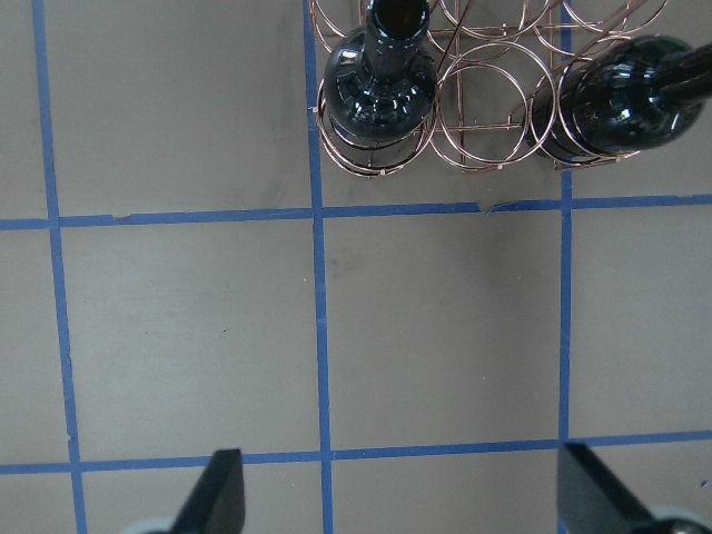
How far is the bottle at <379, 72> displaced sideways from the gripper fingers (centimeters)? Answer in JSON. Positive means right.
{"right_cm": -0.1}

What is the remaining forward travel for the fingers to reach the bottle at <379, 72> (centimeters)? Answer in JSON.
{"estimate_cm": 13.0}

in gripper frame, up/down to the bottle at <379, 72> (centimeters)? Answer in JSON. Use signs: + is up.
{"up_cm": 15.2}

